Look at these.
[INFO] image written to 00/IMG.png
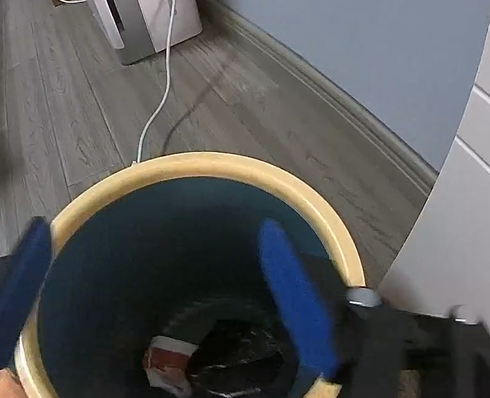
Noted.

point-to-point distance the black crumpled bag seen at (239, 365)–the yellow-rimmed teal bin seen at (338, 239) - 0.23m
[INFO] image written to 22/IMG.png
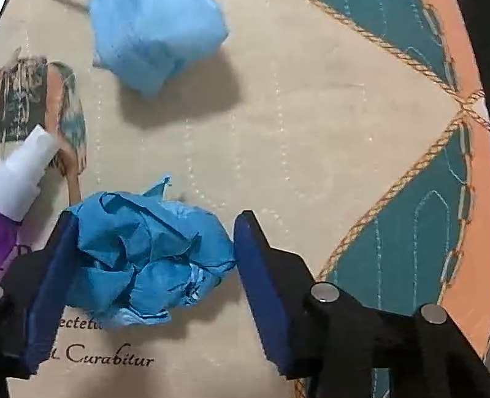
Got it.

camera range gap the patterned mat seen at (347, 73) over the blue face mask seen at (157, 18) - 0.04m
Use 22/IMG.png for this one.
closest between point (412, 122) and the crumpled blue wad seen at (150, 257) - the crumpled blue wad seen at (150, 257)
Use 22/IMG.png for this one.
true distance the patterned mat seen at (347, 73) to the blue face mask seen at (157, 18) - 0.08m
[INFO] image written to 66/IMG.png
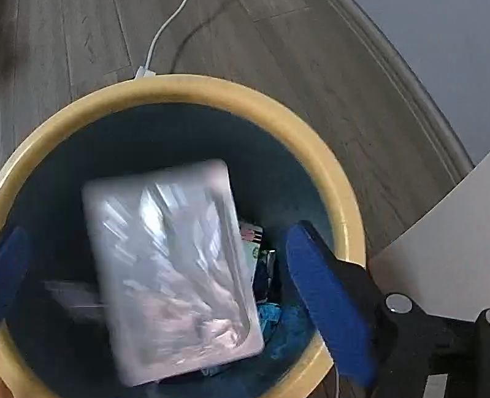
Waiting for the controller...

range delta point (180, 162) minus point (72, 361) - 0.07m
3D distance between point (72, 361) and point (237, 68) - 0.50m
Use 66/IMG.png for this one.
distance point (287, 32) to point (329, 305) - 0.62m
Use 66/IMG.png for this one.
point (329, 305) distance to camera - 0.10m
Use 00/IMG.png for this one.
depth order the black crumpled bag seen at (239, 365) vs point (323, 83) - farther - point (323, 83)
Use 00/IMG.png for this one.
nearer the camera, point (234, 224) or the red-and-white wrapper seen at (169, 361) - point (234, 224)
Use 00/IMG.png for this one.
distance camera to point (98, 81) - 0.86m
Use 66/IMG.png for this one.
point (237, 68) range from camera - 0.60m
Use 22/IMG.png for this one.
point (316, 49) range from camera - 0.16m
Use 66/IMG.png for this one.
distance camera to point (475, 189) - 0.22m
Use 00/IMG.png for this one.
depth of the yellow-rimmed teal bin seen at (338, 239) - 0.27m
